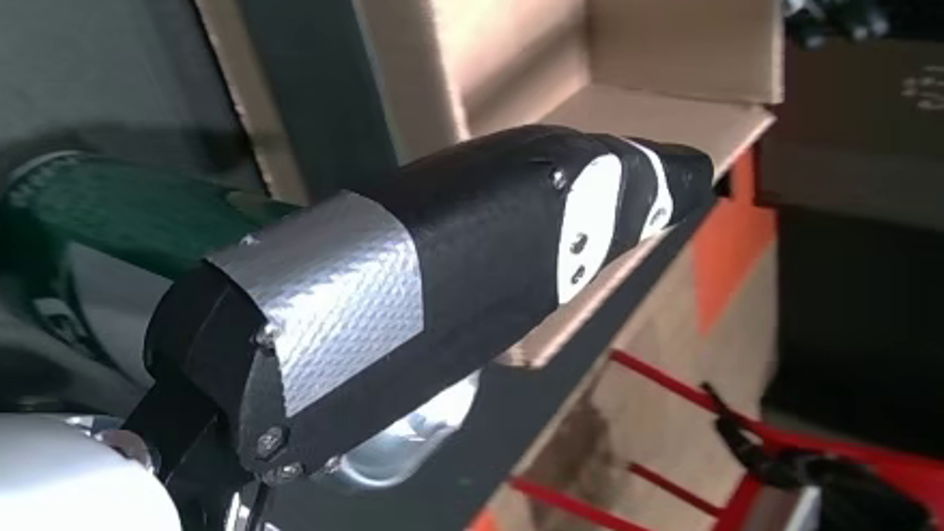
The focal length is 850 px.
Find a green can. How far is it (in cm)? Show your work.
Location: (87, 239)
Edges: (63, 339), (164, 172)
Size in the image = sqrt((164 - 63)^2 + (339 - 172)^2) = 195 px
Real size: about 4.6 cm
Distance = focal length * real size / size in the image = 850 * 4.6 / 195 = 20.1 cm
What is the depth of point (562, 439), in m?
2.124
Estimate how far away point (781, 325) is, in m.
3.116
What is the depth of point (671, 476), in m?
2.727
